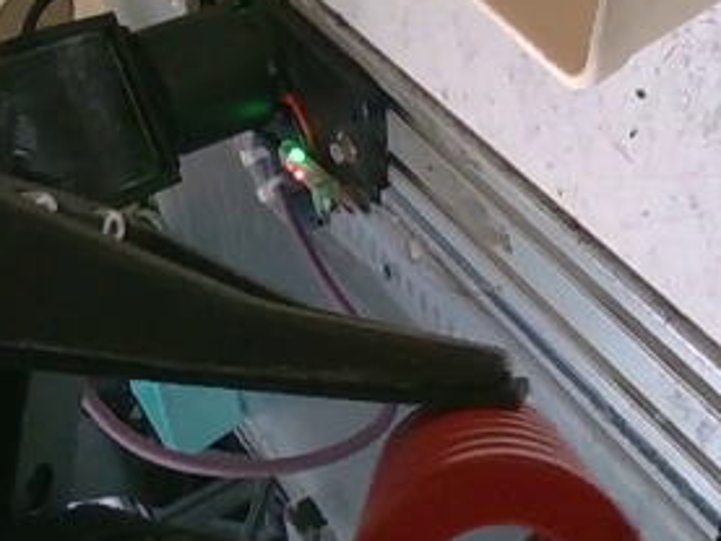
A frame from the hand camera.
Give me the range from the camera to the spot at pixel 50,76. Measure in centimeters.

~44.5 cm

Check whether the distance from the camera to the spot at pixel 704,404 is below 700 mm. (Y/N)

Y

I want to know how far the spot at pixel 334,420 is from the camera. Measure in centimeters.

~68.3 cm

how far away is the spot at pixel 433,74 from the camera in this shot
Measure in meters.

~0.382 m

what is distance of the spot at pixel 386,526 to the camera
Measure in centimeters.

~9.9 cm

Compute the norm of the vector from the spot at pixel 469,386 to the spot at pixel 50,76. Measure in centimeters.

~36.2 cm

